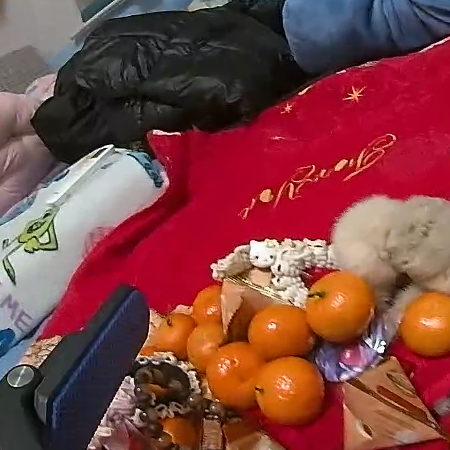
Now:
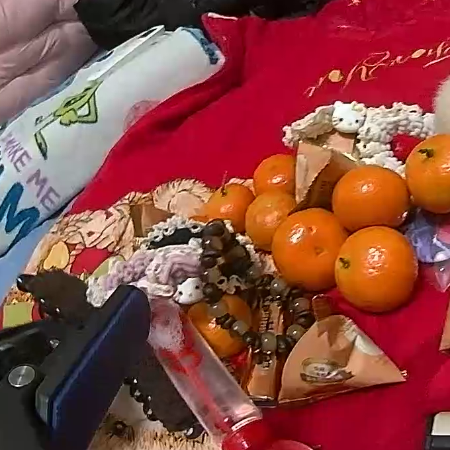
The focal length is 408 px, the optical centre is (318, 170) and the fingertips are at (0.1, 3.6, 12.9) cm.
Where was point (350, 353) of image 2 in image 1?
out of view
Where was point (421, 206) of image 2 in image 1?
[322, 337]
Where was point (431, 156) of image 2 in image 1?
[322, 297]
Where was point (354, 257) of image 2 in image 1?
[266, 385]
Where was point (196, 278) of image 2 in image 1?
[141, 409]
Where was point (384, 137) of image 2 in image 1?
[293, 271]
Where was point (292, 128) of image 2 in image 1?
[217, 267]
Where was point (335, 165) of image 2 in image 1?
[247, 306]
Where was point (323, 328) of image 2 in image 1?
[237, 448]
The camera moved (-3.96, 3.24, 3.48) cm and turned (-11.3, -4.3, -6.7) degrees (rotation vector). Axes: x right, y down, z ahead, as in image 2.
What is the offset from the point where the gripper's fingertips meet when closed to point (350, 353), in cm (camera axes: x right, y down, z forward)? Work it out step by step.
In image 1: out of view, so can't triangulate
Depth ≈ 14.8 cm
Right of the camera ≈ 1.2 cm
Down from the camera ≈ 7.2 cm
From the fingertips = (right, down, depth) − fingertips = (1.2, 7.2, 14.8) − (0.1, 3.6, 12.9) = (1.1, 3.6, 1.9) cm
Between the fingers? no
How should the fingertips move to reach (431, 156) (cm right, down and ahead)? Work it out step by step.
In image 1: (322, 297)
Lens distortion: small
With the camera's turn undone = (322, 297) rotated by (11.3, 4.3, 6.7) degrees = (342, 215)
Disparity in x = 342 − 431 = -89 px
Pixels from centre = 342 − 318 = 24 px
Depth = (focal length × move right − pixels from centre × move ahead) / disparity = (408 × (-3.96) − 24 × 3.48) / (-89) = (-1615.68 − 83.52) / (-89) = -1699.2 / (-89) = 19.1 cm
Right of the camera = (x − centre x) × depth / focal length = (431 − 318) × 19.1 / 408 = 5.3 cm
Down from the camera = (y − centre y) × depth / focal length = (156 − 170) × 19.1 / 408 = -0.7 cm
From the fingertips = (right, down, depth) − fingertips = (5.3, -0.7, 19.1) − (0.1, 3.6, 12.9) = (5.2, -4.3, 6.2) cm
Between the fingers? no
